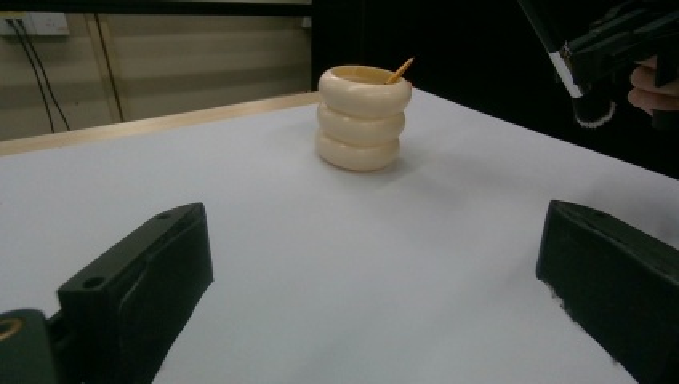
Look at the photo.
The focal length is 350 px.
(1) What's the actual width across the cup, in cm? A rough figure will do.
Solution: I'd put it at 10 cm.
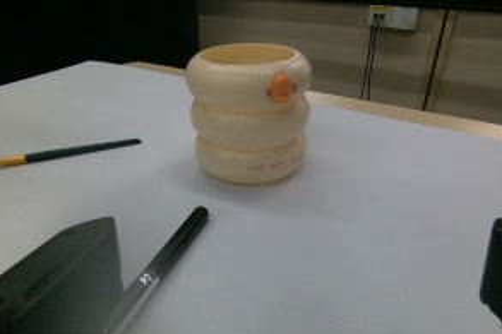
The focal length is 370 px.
(2) What's the actual width across the cream ribbed cup at [247, 77], in cm? A rough figure will do.
Solution: I'd put it at 10 cm.
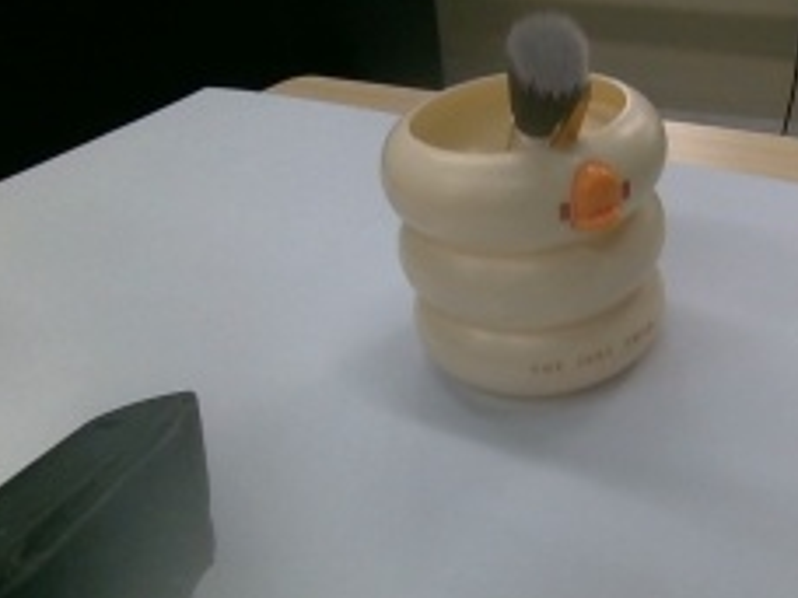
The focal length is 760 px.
(3) What's the actual width across the slim makeup brush, in cm? A rough figure will do.
Solution: I'd put it at 2 cm.
